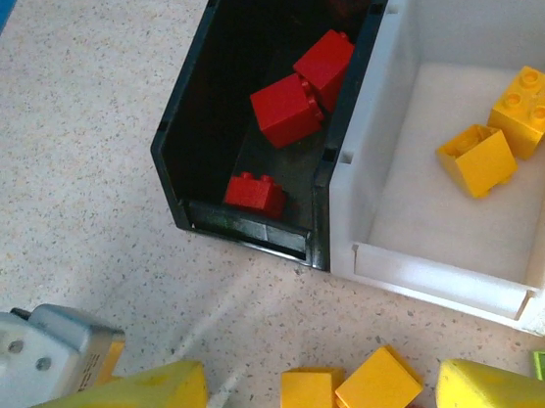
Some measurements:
fingertips to the white bin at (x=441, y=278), forward component along the approach axis only (millimetres)? A rough figure will do.
=> Approximately 107 millimetres
What direction, left or right, puts the gripper in line with the white bin?
=> Right
